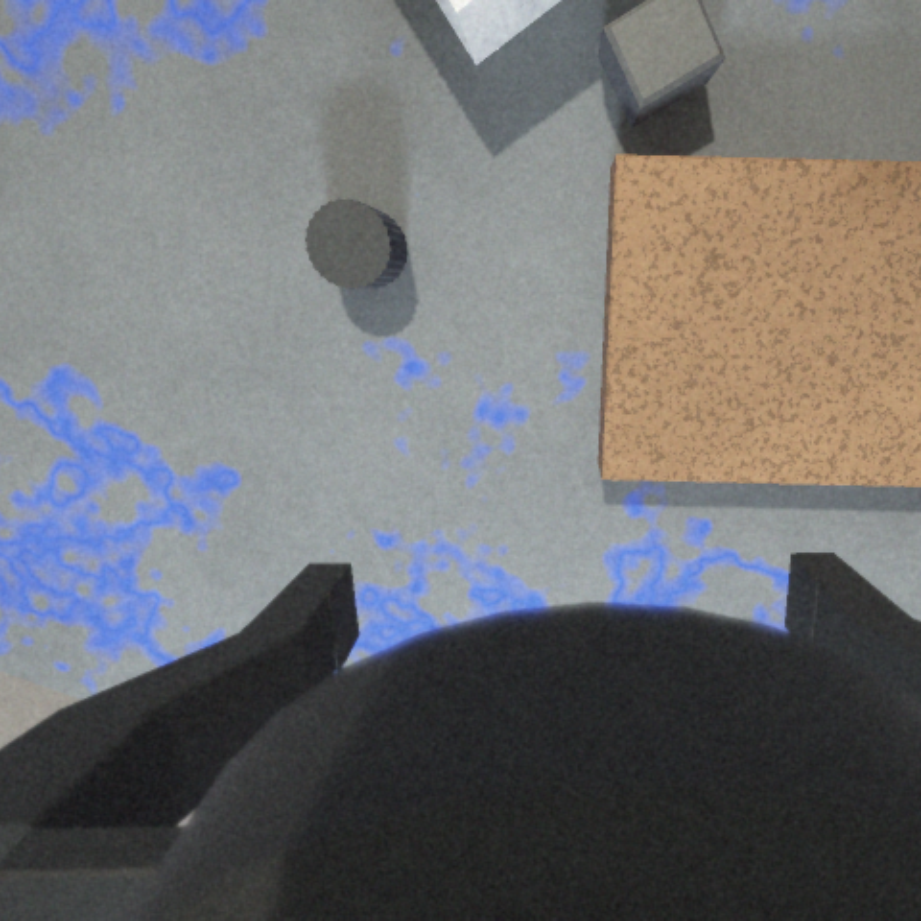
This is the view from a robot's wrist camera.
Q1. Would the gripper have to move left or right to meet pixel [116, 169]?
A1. Left

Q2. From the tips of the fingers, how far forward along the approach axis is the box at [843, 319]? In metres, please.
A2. 0.058 metres

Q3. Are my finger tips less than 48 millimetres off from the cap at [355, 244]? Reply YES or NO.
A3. NO

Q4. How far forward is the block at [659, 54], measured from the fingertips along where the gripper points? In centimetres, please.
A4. 5.7 centimetres

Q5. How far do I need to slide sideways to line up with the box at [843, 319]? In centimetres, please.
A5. 7.9 centimetres to the right

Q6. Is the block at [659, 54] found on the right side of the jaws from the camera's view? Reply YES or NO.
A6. YES

